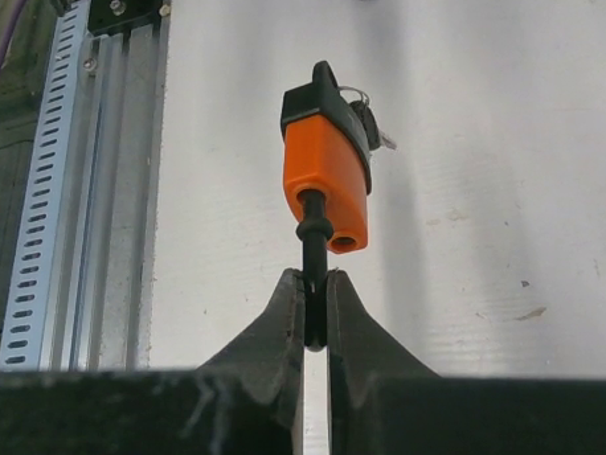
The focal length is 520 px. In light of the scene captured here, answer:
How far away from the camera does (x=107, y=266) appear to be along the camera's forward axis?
37.3 centimetres

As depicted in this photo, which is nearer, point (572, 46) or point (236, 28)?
point (572, 46)

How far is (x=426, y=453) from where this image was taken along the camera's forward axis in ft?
0.103

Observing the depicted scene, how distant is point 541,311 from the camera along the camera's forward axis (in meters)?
0.263

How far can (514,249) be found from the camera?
10.92 inches

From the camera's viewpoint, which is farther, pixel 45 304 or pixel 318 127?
pixel 45 304

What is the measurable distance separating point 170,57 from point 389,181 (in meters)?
0.218

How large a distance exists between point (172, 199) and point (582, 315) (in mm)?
268

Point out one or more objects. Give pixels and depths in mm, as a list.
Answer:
- orange tag [327,171]: 151 mm

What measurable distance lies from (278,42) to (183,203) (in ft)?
0.453

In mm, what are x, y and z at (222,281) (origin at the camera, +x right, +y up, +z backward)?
(-51, -34, -332)

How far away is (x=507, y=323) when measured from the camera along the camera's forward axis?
26.6cm

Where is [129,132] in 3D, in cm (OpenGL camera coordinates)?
(-13.6, 7.4, -40.8)

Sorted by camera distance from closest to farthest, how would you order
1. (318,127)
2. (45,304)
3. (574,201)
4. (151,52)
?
(318,127) → (574,201) → (45,304) → (151,52)

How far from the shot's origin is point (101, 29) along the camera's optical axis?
0.448 metres

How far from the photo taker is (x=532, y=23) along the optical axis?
12.49 inches

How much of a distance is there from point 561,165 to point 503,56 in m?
0.083

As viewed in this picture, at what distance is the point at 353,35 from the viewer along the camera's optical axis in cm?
36.2
